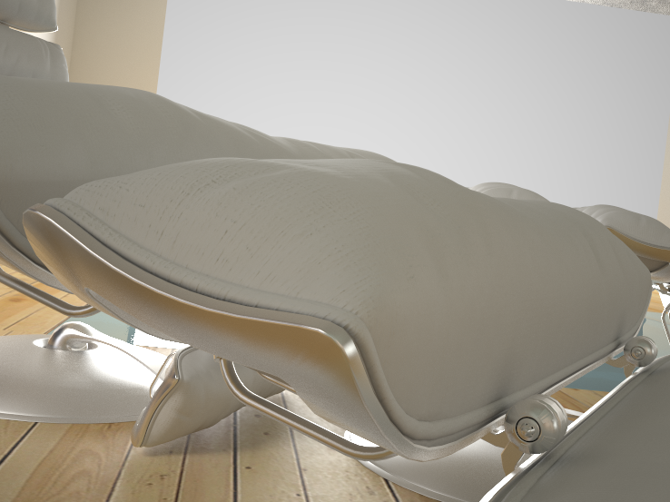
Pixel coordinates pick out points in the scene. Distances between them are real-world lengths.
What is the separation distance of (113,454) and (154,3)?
20.3ft

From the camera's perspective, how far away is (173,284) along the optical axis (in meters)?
0.22

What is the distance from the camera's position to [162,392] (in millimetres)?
1102

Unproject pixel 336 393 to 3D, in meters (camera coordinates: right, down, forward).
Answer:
(0.00, 0.04, 0.21)

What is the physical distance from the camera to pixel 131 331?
2.05 m

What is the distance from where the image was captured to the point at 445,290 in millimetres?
255

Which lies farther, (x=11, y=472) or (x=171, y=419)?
(x=171, y=419)

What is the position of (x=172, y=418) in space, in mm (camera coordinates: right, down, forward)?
(-223, 230, 1115)

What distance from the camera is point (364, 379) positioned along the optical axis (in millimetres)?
202

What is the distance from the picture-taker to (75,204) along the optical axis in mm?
249

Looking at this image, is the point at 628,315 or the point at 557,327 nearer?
the point at 557,327

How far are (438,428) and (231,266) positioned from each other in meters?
0.09

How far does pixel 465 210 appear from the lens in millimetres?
308

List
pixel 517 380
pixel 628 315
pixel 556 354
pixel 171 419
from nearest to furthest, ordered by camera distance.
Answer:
pixel 517 380 < pixel 556 354 < pixel 628 315 < pixel 171 419

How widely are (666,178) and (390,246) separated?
7.73 meters

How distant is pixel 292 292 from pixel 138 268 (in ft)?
0.16

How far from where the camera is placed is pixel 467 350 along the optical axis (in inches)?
10.7

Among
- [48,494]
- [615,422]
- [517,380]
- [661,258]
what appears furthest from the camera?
[661,258]

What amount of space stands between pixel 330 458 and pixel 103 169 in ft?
3.15

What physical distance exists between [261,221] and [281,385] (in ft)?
0.47

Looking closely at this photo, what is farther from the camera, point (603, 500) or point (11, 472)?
point (11, 472)

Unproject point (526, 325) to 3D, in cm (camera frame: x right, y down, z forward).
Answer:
(8, 3, 34)

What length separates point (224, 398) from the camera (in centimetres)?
120
